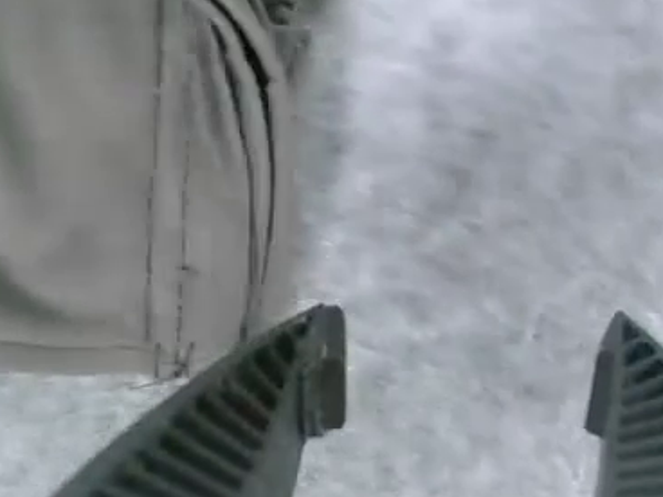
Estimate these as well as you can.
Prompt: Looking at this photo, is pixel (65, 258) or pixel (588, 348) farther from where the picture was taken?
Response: pixel (588, 348)

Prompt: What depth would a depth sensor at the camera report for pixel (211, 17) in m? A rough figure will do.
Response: about 0.17m

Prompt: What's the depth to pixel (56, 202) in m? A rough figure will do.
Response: about 0.17m

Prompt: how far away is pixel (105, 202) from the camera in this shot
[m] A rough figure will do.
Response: about 0.17m

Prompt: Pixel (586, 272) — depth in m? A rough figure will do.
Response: about 0.20m

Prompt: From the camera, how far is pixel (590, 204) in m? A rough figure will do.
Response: about 0.20m

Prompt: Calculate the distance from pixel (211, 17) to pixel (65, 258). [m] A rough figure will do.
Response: about 0.06m

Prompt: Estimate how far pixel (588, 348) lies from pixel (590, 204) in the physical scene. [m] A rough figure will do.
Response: about 0.04m

